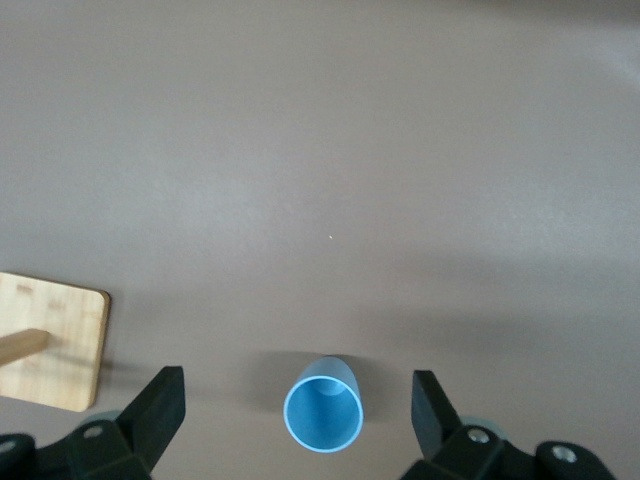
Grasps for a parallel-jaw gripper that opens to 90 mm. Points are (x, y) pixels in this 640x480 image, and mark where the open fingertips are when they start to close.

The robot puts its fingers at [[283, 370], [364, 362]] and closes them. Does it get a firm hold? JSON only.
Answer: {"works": false, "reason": "slips"}

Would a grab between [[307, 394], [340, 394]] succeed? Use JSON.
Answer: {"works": false, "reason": "misses"}

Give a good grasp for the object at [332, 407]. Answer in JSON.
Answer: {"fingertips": [[283, 396], [366, 408]]}

